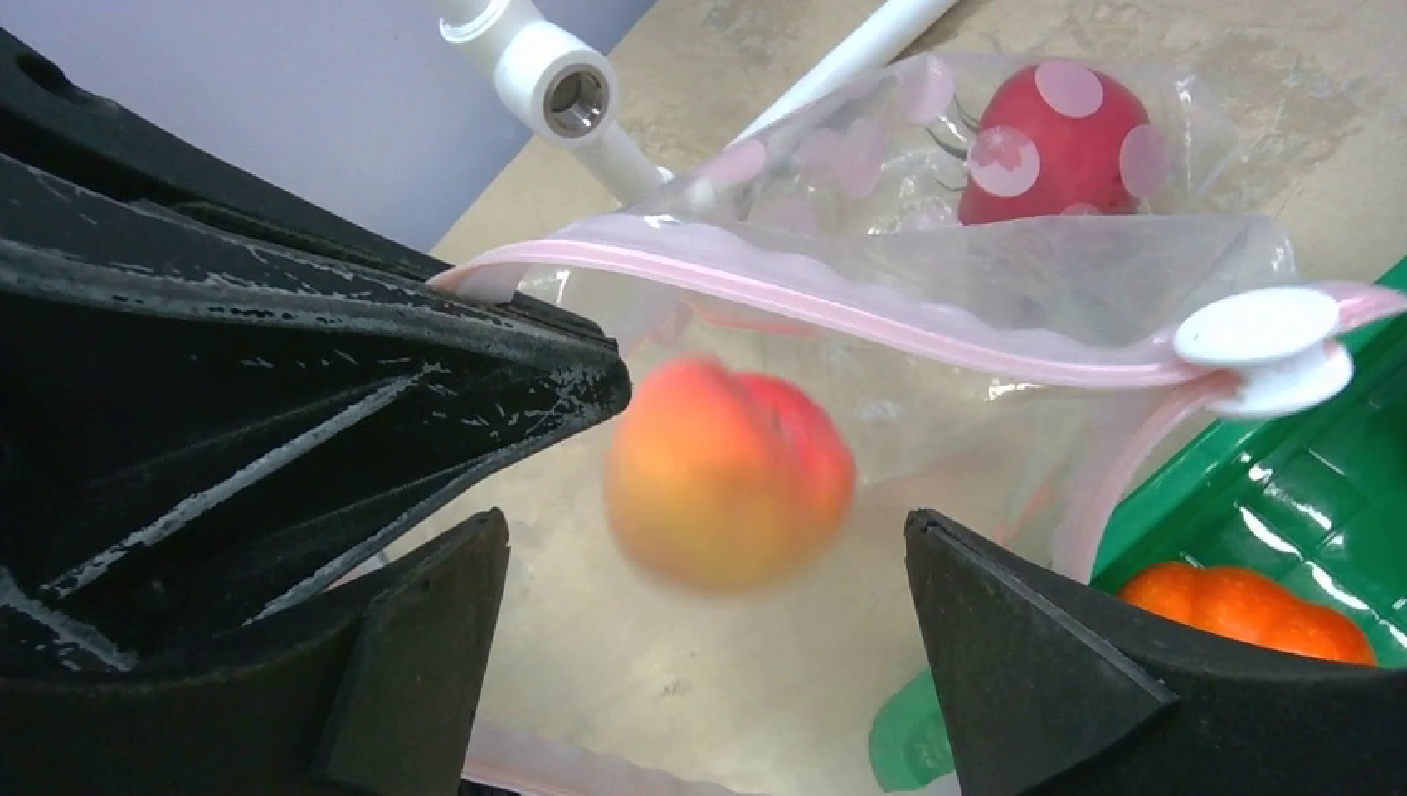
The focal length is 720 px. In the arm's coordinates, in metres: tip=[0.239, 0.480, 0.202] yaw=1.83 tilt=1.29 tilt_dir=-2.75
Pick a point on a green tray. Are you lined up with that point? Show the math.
Green tray: pixel (1276, 498)
Going straight down, the gripper lands at: (887, 646)
Gap right in the picture ≈ 0.148 m
Gap up in the picture ≈ 0.043 m
Picture right, in the arm's axes = (cos(yaw), sin(yaw)) = (cos(1.83), sin(1.83)) = (-0.256, 0.967)
Picture up, in the arm's axes = (-sin(yaw), cos(yaw)) = (-0.967, -0.256)
Move = gap right × picture right + gap up × picture up = 0.148 × (-0.256, 0.967) + 0.043 × (-0.967, -0.256) = (-0.079, 0.132) m
New position = tip + move = (0.239, 0.480) + (-0.079, 0.132) = (0.160, 0.612) m
Length of the move = √((-0.079)² + 0.132²) = 0.154 m
Lined up (within 0.02 m)? 0.154 ≥ 0.02, so no
